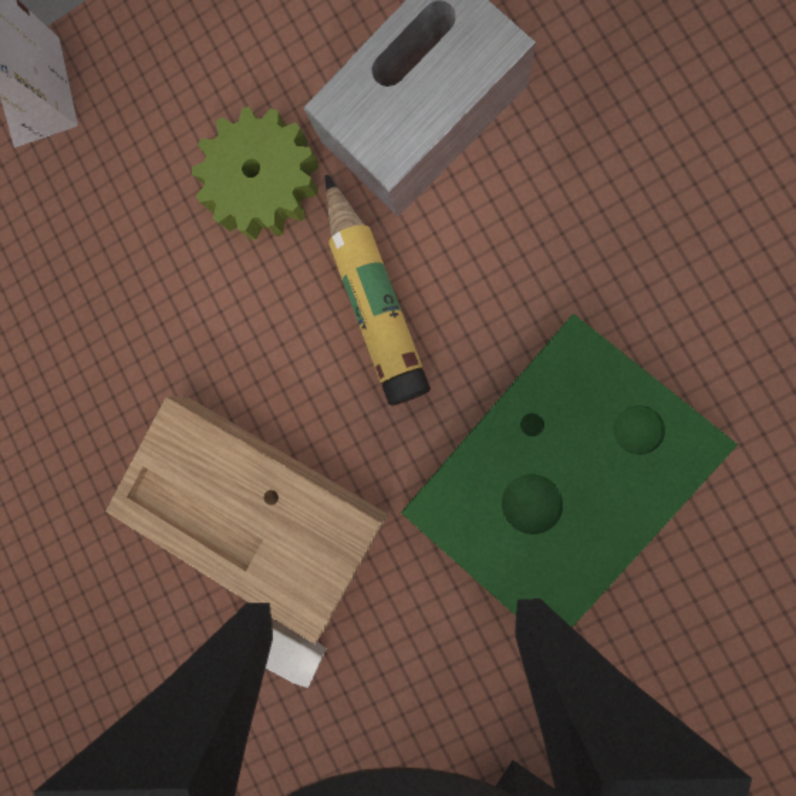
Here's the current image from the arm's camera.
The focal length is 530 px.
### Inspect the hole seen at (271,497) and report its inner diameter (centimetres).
0.6

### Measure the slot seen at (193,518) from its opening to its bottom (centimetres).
0.5

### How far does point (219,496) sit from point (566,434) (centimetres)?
14.1

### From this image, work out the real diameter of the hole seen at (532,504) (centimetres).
2.4

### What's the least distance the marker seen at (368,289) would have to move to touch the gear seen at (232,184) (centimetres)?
0.5

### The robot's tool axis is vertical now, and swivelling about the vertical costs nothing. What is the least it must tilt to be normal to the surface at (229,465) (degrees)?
0

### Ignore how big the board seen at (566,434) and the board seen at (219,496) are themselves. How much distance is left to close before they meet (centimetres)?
0.7

